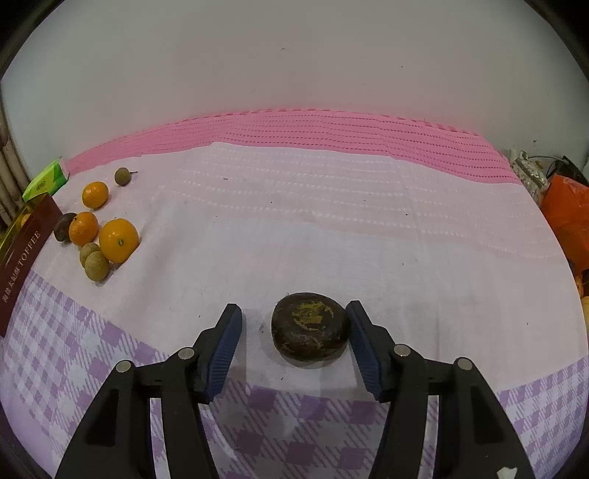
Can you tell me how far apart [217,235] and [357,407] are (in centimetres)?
14.5

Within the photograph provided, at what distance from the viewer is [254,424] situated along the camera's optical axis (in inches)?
3.39

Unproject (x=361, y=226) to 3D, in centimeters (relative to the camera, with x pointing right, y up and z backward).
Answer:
(5.2, 1.7, -16.4)

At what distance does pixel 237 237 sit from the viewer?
0.529ft

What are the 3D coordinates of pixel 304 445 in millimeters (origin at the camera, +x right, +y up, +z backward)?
(6, -93, -78)

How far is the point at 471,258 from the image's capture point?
14.0cm

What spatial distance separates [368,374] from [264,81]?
42.2 centimetres

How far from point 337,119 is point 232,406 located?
36.0 cm

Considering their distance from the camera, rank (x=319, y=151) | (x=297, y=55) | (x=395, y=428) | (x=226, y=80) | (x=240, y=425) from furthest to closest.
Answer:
(x=226, y=80)
(x=297, y=55)
(x=319, y=151)
(x=240, y=425)
(x=395, y=428)

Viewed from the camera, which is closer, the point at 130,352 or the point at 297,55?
the point at 130,352

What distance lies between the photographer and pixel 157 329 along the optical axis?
116mm

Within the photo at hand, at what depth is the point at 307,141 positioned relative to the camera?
261 millimetres

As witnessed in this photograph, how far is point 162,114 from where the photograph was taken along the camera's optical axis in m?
0.37

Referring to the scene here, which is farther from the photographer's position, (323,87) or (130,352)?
(323,87)

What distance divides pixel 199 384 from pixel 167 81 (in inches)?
20.07

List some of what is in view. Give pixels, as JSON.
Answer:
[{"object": "orange bag", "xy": [569, 221]}]

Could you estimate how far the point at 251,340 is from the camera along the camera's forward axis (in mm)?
115

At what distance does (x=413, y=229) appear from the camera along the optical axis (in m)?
0.16
